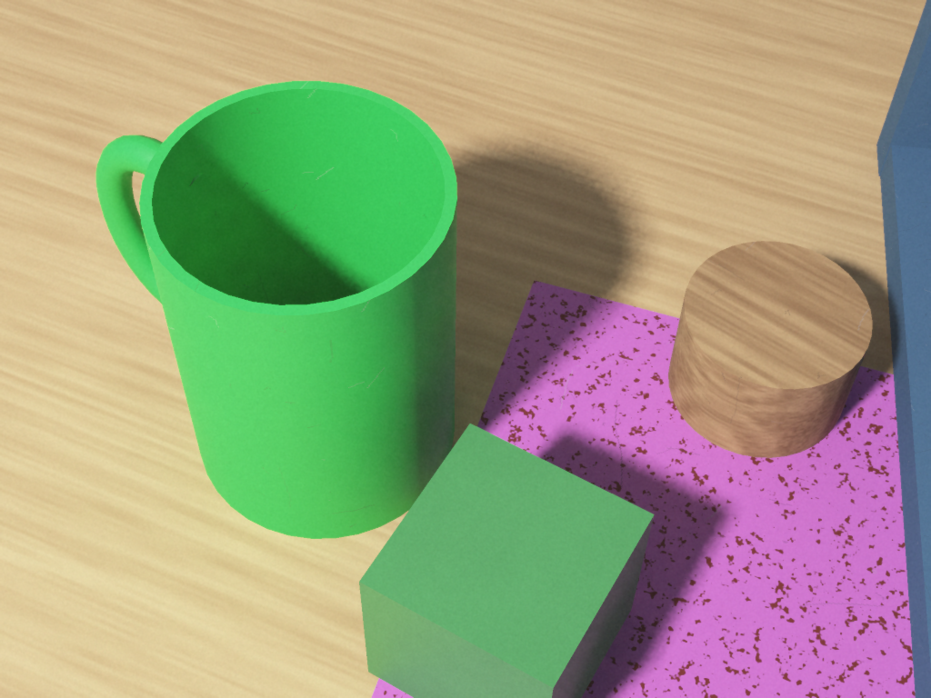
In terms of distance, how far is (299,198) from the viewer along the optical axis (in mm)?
405

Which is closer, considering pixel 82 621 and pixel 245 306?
pixel 245 306

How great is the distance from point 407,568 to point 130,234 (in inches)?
5.45

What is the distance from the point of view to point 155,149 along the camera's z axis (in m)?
0.376

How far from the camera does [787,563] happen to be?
1.344 feet

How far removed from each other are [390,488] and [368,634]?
4.8 centimetres

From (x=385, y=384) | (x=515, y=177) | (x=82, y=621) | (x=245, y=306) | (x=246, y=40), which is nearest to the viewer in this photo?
(x=245, y=306)

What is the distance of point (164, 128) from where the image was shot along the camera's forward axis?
510 mm

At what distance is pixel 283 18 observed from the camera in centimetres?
54.5

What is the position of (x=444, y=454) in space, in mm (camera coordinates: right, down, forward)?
(-6, 31, 420)

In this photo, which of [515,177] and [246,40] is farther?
[246,40]

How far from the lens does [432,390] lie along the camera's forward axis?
0.383 metres

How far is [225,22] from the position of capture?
1.784 feet

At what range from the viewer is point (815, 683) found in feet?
1.274

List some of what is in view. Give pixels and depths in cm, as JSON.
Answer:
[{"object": "block", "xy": [502, 579], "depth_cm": 34.6}]

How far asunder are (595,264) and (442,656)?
16.9 centimetres

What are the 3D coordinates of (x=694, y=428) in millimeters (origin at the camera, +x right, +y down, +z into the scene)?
(70, 24, 436)

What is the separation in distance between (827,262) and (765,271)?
2.0cm
